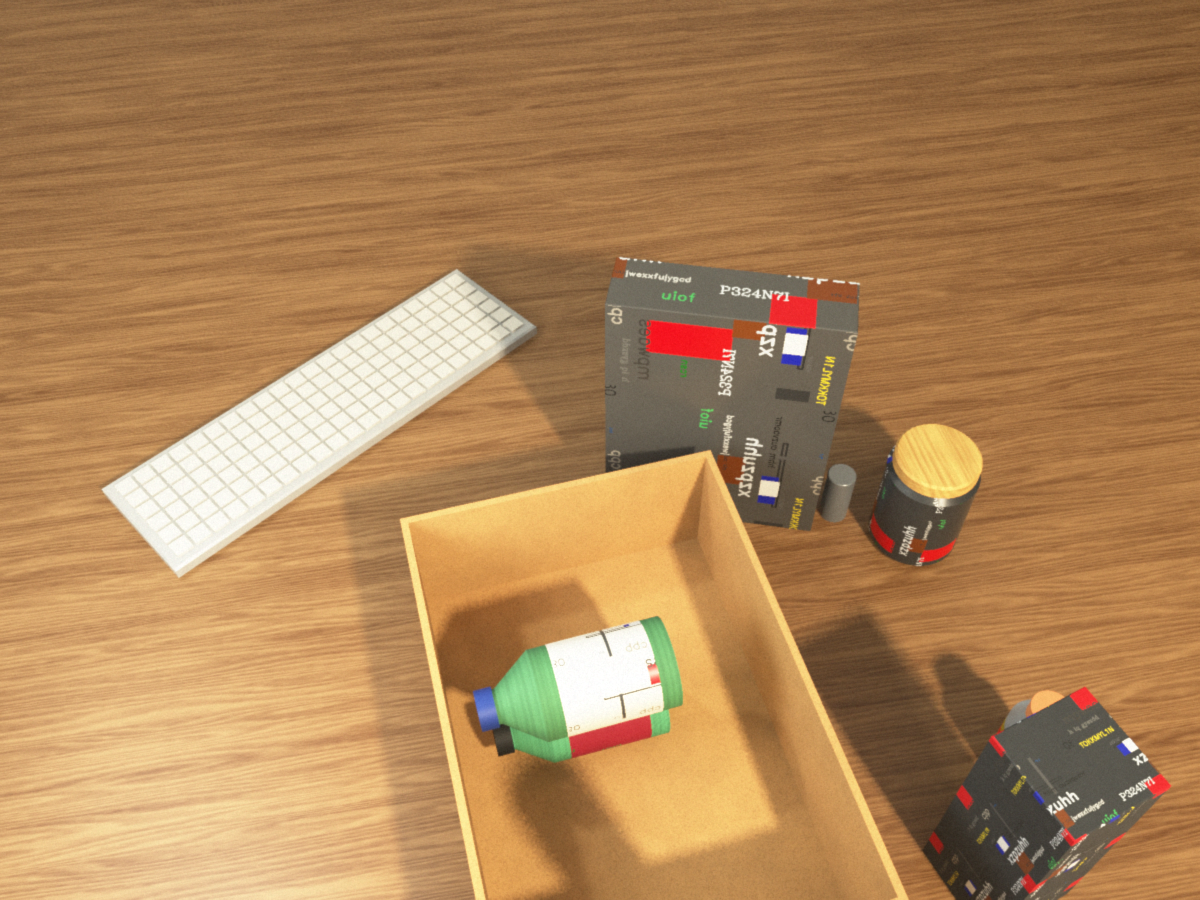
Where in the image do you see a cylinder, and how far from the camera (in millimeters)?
(837,492), 989 millimeters

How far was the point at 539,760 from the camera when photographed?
2.871 feet

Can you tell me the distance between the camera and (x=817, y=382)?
2.847 ft

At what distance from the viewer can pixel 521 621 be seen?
0.955 m

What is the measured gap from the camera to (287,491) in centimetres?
103.3

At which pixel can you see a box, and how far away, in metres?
(1043, 804), 0.653 metres

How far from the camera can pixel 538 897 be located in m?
0.808

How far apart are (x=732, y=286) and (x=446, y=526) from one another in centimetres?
29.6

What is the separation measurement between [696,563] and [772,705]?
0.158 metres

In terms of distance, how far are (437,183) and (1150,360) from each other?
827 millimetres

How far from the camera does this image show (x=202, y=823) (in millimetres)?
848

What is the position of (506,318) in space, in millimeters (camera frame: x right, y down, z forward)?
(-99, -139, 1175)

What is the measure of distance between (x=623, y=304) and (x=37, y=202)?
0.868 m

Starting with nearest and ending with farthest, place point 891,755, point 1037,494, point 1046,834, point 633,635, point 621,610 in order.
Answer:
1. point 1046,834
2. point 633,635
3. point 891,755
4. point 621,610
5. point 1037,494

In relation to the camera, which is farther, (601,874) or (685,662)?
(685,662)

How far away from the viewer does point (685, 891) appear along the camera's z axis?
0.810m

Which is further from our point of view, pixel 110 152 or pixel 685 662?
pixel 110 152

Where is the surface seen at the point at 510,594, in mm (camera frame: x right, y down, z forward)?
(-78, 127, 973)

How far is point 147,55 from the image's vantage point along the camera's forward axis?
153.6 centimetres
